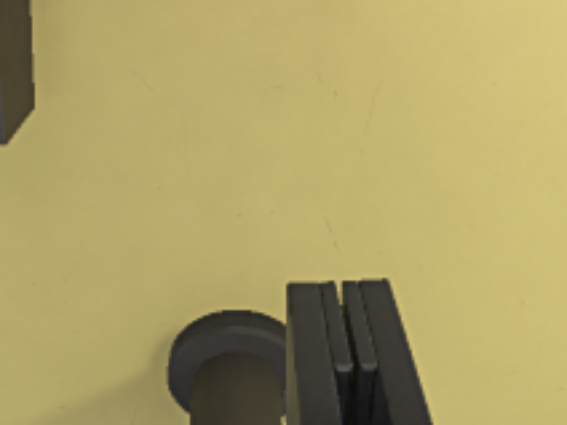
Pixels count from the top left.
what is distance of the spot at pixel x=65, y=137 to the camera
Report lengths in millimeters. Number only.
375
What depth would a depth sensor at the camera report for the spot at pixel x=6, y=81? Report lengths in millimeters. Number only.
311
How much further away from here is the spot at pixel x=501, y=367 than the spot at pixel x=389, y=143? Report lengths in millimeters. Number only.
86
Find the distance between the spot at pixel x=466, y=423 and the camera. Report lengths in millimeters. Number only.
498
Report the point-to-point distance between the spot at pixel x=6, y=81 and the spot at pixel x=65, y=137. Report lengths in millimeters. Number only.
68
